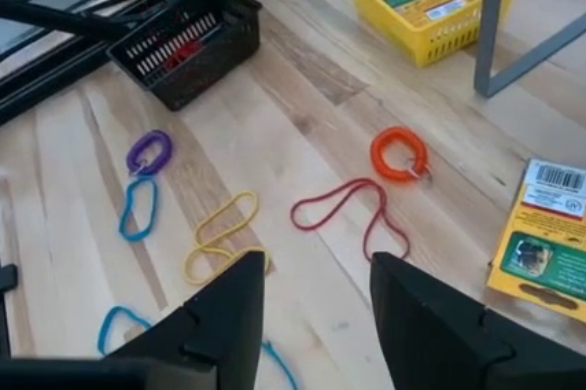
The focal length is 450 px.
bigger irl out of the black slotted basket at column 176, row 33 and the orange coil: the black slotted basket
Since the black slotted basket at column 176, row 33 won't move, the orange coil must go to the left in the image to meet it.
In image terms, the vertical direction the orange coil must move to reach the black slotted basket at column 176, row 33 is up.
